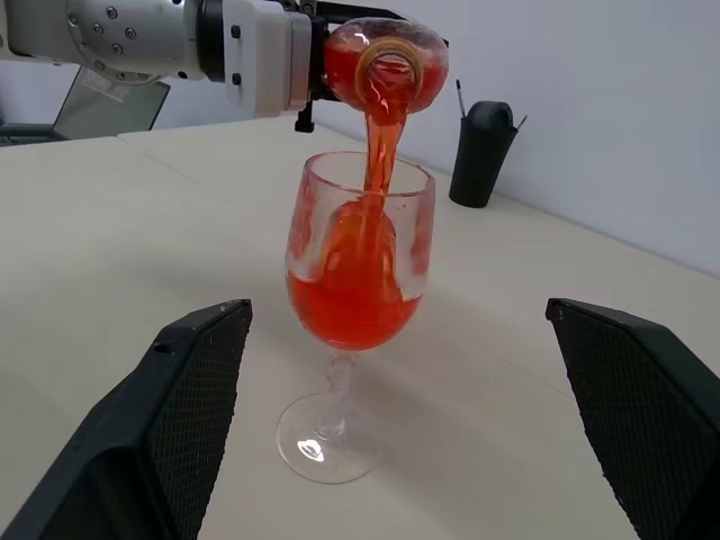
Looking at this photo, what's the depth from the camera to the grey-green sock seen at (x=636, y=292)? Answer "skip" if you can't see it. skip
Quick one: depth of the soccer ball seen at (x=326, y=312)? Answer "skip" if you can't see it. skip
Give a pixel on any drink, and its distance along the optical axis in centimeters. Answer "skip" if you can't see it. (x=350, y=295), 19.4cm
